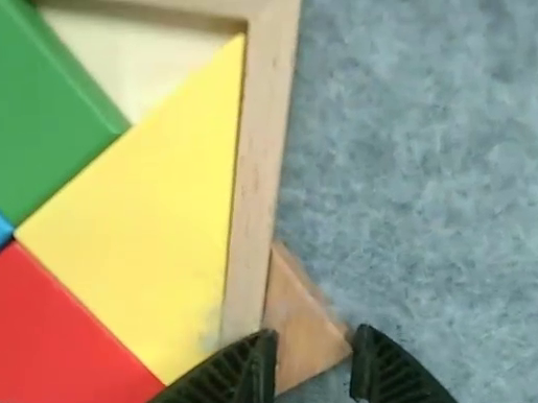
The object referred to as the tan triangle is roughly 33 mm long.
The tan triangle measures 17 mm across.
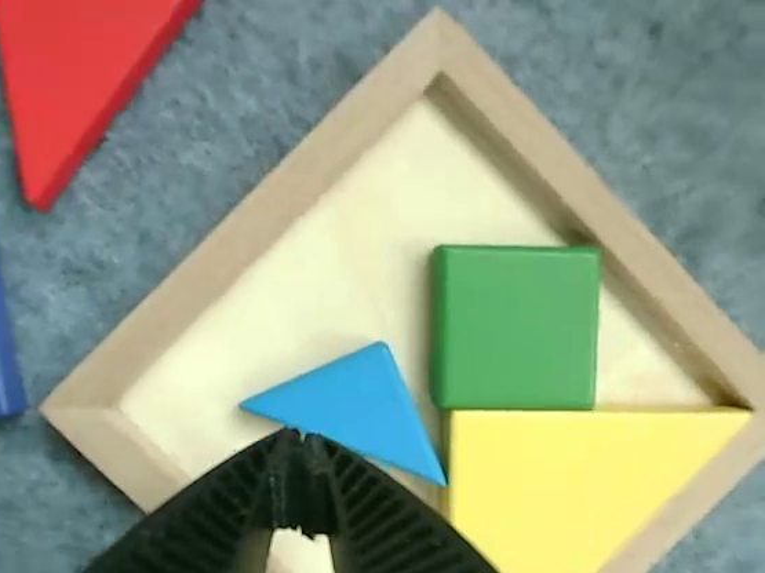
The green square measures 36 mm across.
